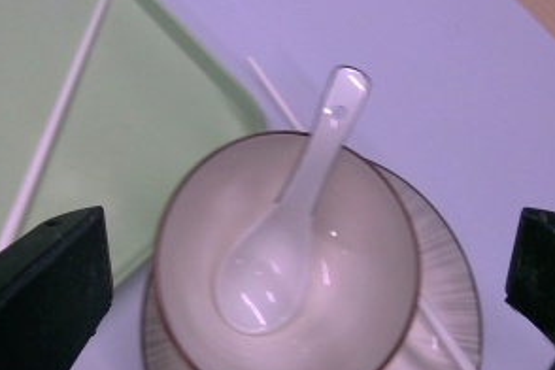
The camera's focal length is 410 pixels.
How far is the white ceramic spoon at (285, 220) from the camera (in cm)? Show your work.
True size ≈ 13.4 cm
Opposite edges: (244, 333), (343, 68)
Size in pixels = √((343 − 244)² + (333 − 68)²) = 283 px
Distance = focal length × true size ÷ size in pixels = 410 × 13.4 ÷ 283 = 19.4 cm
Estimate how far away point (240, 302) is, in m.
0.204
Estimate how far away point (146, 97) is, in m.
0.246
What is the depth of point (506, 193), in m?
0.281
